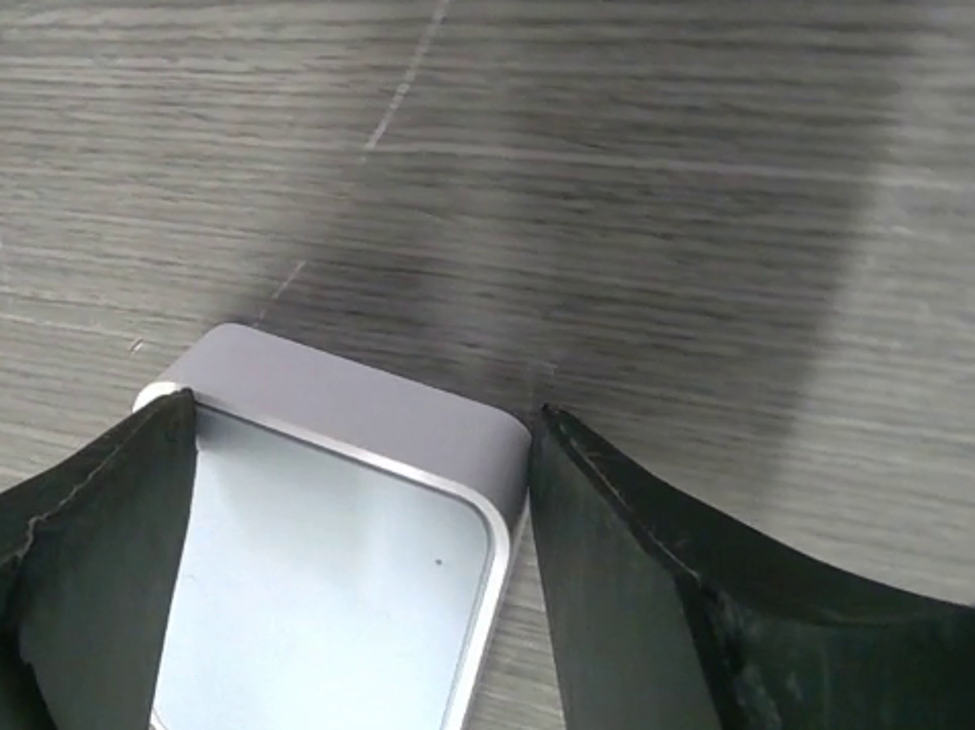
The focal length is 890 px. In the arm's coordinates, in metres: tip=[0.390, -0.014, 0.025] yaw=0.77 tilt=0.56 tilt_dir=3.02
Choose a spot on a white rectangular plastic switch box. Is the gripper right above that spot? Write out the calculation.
White rectangular plastic switch box: pixel (358, 483)
Spot straight below the gripper: (361, 417)
Error right in the image ≈ 0.004 m
Error up in the image ≈ -0.006 m
Image right, in the arm's axes = (cos(yaw), sin(yaw)) = (cos(0.77), sin(0.77)) = (0.718, 0.696)
Image up, in the arm's axes = (-sin(yaw), cos(yaw)) = (-0.696, 0.718)
Move = error right · image right + error up · image up = 0.004 · (0.718, 0.696) + (-0.006) · (-0.696, 0.718) = (0.007, -0.002) m
Goal = tip + move = (0.390, -0.014) + (0.007, -0.002) = (0.397, -0.016) m
Distance to move = √(0.007² + (-0.002)²) = 0.007 m
Lined up (within 0.02 m)? 0.007 < 0.02, so yes
